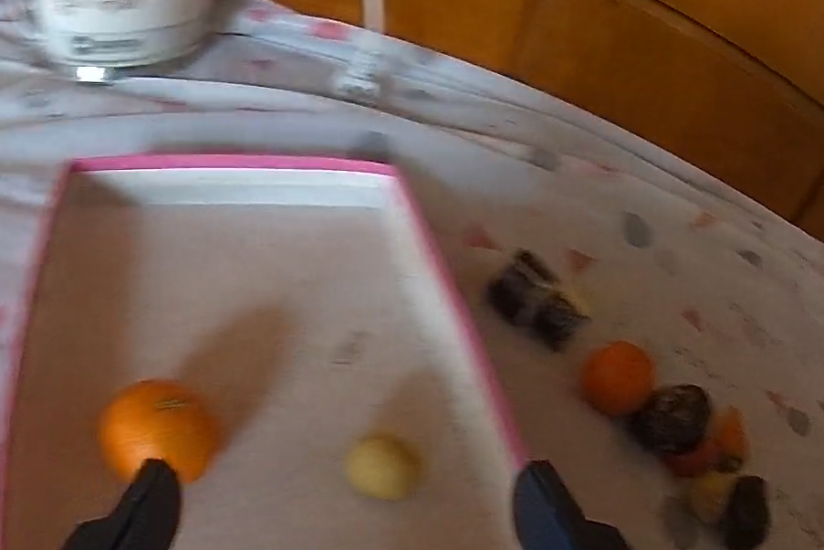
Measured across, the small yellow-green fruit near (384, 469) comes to 29 mm.
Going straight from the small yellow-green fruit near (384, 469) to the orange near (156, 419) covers 86 mm.
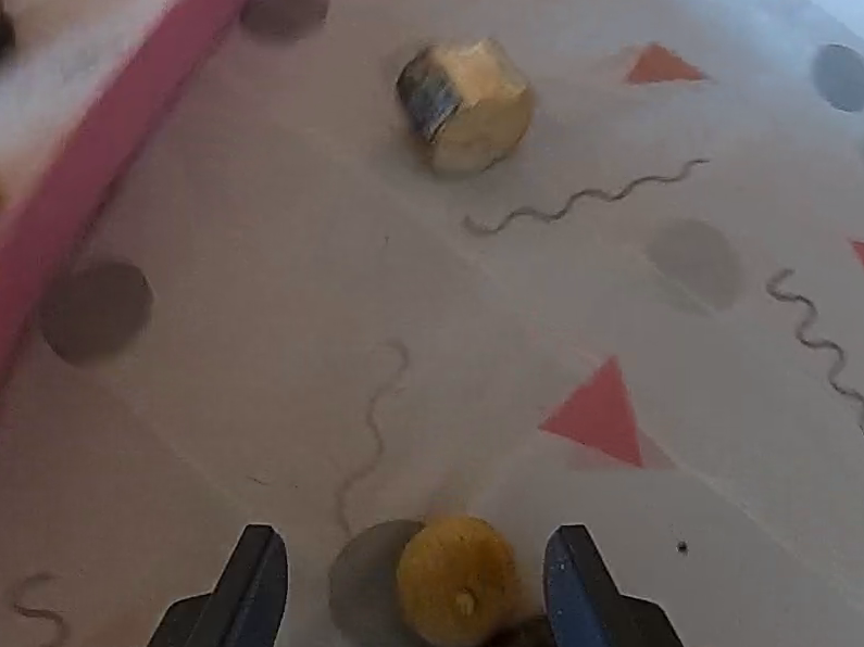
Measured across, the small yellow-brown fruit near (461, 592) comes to 25 mm.
